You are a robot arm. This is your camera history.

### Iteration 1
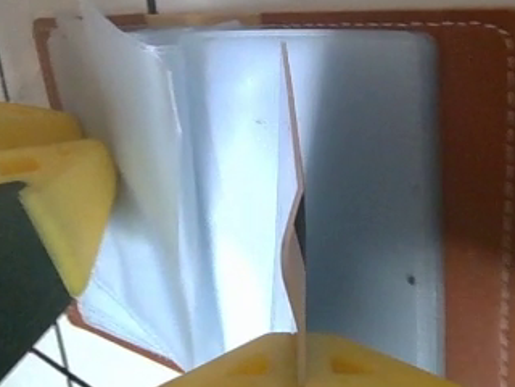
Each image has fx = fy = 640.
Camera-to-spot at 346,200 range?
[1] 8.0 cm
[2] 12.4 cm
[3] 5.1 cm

[2] 12.4 cm


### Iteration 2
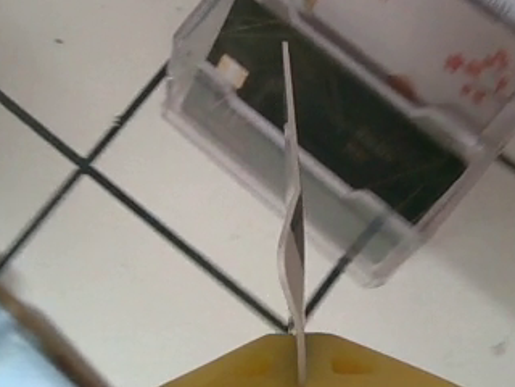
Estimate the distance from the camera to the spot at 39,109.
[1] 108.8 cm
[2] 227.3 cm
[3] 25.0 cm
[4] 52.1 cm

[3] 25.0 cm

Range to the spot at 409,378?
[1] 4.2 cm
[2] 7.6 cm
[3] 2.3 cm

[2] 7.6 cm

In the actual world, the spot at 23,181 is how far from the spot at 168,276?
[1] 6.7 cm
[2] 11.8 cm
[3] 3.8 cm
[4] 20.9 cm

[1] 6.7 cm

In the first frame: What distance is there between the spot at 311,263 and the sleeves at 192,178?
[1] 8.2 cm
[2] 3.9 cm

[2] 3.9 cm

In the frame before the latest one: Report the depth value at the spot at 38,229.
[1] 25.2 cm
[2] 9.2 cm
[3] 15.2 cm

[3] 15.2 cm


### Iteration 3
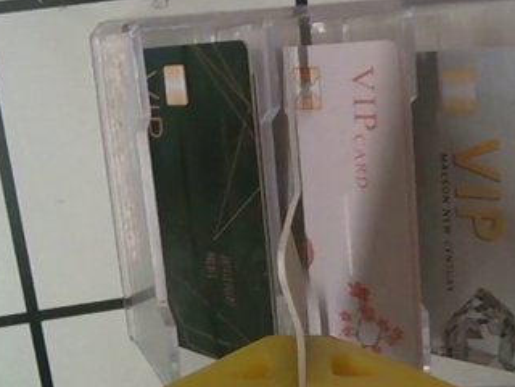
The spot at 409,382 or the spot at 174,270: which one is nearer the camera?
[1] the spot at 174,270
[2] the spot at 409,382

[2] the spot at 409,382


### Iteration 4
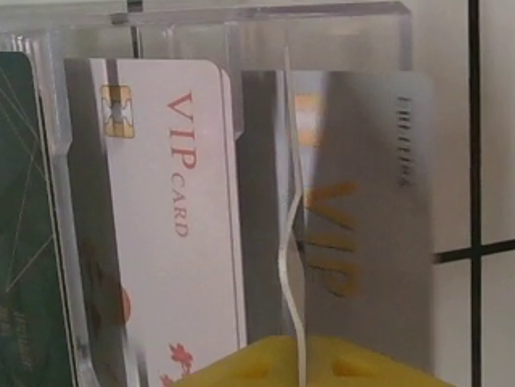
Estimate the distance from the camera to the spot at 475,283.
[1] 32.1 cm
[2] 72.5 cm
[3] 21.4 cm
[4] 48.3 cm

[3] 21.4 cm

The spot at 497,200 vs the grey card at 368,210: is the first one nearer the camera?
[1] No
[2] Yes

[1] No

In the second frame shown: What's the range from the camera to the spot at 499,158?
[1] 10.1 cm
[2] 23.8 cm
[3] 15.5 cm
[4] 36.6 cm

[2] 23.8 cm

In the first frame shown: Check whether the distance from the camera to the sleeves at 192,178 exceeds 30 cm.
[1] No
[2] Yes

[1] No

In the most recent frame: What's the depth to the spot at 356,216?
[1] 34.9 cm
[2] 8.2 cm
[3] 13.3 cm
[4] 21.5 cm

[3] 13.3 cm

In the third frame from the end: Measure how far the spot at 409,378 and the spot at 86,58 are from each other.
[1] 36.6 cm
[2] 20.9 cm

[2] 20.9 cm

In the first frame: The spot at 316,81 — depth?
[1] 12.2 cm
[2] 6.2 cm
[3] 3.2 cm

[1] 12.2 cm

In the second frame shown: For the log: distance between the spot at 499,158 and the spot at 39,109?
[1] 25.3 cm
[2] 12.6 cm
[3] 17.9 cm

[3] 17.9 cm

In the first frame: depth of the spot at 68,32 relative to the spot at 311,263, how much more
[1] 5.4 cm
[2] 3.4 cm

[1] 5.4 cm

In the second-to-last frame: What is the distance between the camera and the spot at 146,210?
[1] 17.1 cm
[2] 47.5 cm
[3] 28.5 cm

[1] 17.1 cm

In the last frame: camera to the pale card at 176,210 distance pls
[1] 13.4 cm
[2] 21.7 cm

[1] 13.4 cm

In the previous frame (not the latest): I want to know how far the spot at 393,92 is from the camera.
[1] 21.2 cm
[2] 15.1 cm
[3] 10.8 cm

[2] 15.1 cm

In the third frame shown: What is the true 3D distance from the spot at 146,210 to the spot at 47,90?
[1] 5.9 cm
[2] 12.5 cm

[1] 5.9 cm

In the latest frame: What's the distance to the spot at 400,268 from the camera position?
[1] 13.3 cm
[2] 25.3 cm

[1] 13.3 cm

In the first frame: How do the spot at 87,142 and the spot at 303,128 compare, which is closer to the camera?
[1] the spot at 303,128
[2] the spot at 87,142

[1] the spot at 303,128

